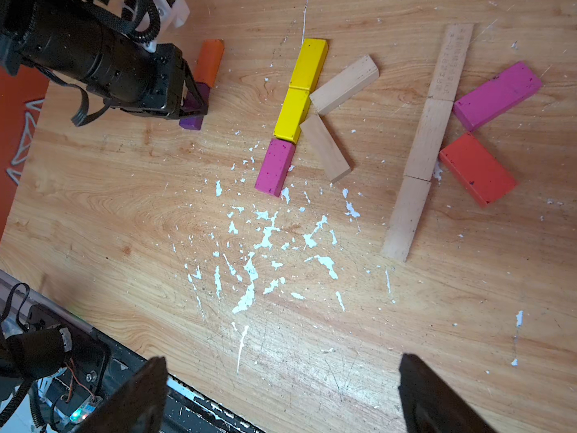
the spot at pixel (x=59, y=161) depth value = 51 centimeters
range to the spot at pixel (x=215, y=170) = 37 centimeters
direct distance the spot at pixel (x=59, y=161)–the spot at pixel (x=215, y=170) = 36 centimeters
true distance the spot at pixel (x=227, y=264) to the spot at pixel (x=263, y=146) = 15 centimeters
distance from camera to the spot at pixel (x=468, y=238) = 26 centimeters
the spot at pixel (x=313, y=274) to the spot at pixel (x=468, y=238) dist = 15 centimeters
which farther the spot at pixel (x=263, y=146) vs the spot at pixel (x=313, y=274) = the spot at pixel (x=263, y=146)
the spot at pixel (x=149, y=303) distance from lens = 38 centimeters
